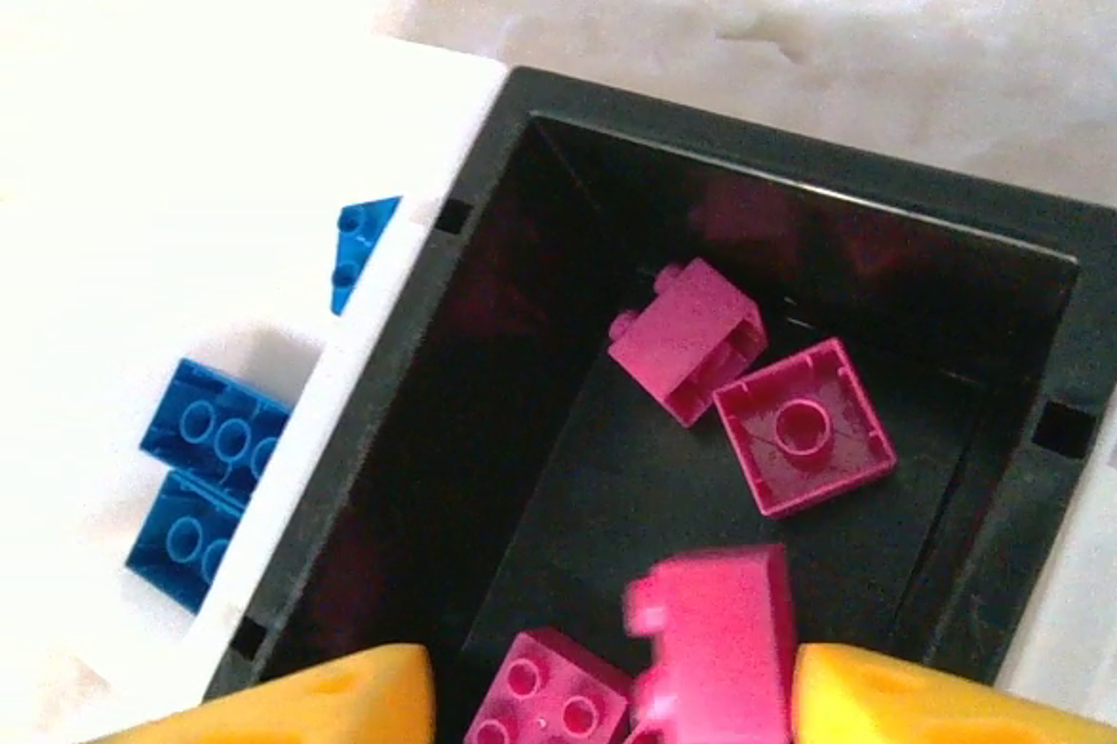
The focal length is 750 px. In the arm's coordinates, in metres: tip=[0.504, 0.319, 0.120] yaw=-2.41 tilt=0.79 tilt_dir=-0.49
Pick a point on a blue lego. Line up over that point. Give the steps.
Blue lego: pixel (179, 548)
Where the gripper would land: (686, 664)
Error right in the image ≈ -0.162 m
Error up in the image ≈ 0.027 m
Image right, in the arm's axes = (cos(yaw), sin(yaw)) = (cos(-2.41), sin(-2.41)) = (-0.744, -0.668)
Image up, in the arm's axes = (-sin(yaw), cos(yaw)) = (0.668, -0.744)
Move = error right × image right + error up × image up = -0.162 × (-0.744, -0.668) + 0.027 × (0.668, -0.744) = (0.139, 0.088) m
Goal = tip + move = (0.504, 0.319) + (0.139, 0.088) = (0.643, 0.407) m
Length of the move = √(0.139² + 0.088²) = 0.165 m
Already lined up (within 0.02 m)? 0.165 ≥ 0.02, so no
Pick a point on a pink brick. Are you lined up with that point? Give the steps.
Pink brick: pixel (716, 611)
Where the gripper would land: (686, 664)
Error right in the image ≈ 0.007 m
Error up in the image ≈ 0.009 m
Image right, in the arm's axes = (cos(yaw), sin(yaw)) = (cos(-2.41), sin(-2.41)) = (-0.744, -0.668)
Image up, in the arm's axes = (-sin(yaw), cos(yaw)) = (0.668, -0.744)
Move = error right × image right + error up × image up = 0.007 × (-0.744, -0.668) + 0.009 × (0.668, -0.744) = (0.001, -0.011) m
Goal = tip + move = (0.504, 0.319) + (0.001, -0.011) = (0.505, 0.308) m
Length of the move = √(0.001² + (-0.011)²) = 0.011 m
Lined up (within 0.02 m)? 0.011 < 0.02, so yes
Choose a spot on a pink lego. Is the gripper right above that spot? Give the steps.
Pink lego: pixel (547, 725)
Where the gripper would land: (686, 664)
Error right in the image ≈ -0.044 m
Error up in the image ≈ -0.017 m
Image right, in the arm's axes = (cos(yaw), sin(yaw)) = (cos(-2.41), sin(-2.41)) = (-0.744, -0.668)
Image up, in the arm's axes = (-sin(yaw), cos(yaw)) = (0.668, -0.744)
Move = error right × image right + error up × image up = -0.044 × (-0.744, -0.668) + (-0.017) × (0.668, -0.744) = (0.021, 0.042) m
Goal = tip + move = (0.504, 0.319) + (0.021, 0.042) = (0.525, 0.361) m
Length of the move = √(0.021² + 0.042²) = 0.047 m
Lined up (within 0.02 m)? 0.047 ≥ 0.02, so no
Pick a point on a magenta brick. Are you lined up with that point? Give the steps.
Magenta brick: pixel (699, 333)
Where the gripper would land: (686, 664)
Error right in the image ≈ -0.001 m
Error up in the image ≈ 0.071 m
Image right, in the arm's axes = (cos(yaw), sin(yaw)) = (cos(-2.41), sin(-2.41)) = (-0.744, -0.668)
Image up, in the arm's axes = (-sin(yaw), cos(yaw)) = (0.668, -0.744)
Move = error right × image right + error up × image up = -0.001 × (-0.744, -0.668) + 0.071 × (0.668, -0.744) = (0.048, -0.052) m
Goal = tip + move = (0.504, 0.319) + (0.048, -0.052) = (0.552, 0.267) m
Length of the move = √(0.048² + (-0.052)²) = 0.071 m
Lined up (within 0.02 m)? 0.071 ≥ 0.02, so no
